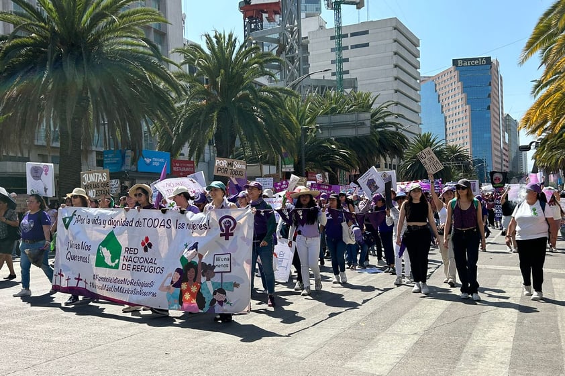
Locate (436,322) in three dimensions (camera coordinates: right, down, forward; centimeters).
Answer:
(190, 166, 688)

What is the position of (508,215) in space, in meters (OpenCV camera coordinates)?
(7.10, 0.86, 17.53)

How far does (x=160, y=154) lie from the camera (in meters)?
40.2

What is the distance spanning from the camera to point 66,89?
18.2m

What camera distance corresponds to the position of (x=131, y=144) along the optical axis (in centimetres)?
2041

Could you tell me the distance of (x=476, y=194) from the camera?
98.9 ft

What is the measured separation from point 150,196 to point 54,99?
11025 millimetres

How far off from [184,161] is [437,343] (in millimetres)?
34144

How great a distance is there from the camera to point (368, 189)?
14.0 m

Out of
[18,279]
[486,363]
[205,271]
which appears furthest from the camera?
[18,279]

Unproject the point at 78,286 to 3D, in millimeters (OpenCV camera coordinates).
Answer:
(-3049, 1472, 8320)

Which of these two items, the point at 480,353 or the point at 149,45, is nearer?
the point at 480,353

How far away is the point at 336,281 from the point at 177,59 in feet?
156

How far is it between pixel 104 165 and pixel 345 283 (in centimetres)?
2867

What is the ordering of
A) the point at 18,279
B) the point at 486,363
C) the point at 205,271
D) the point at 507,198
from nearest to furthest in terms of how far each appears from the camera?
the point at 486,363 < the point at 205,271 < the point at 18,279 < the point at 507,198

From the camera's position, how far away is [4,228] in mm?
10602

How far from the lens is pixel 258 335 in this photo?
6.43 metres

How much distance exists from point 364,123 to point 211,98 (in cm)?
1195

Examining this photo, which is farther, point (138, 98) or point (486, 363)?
point (138, 98)

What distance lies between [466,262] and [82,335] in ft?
17.9

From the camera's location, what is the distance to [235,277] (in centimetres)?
703

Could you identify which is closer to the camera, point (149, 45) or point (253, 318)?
point (253, 318)

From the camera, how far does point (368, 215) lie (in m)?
12.4
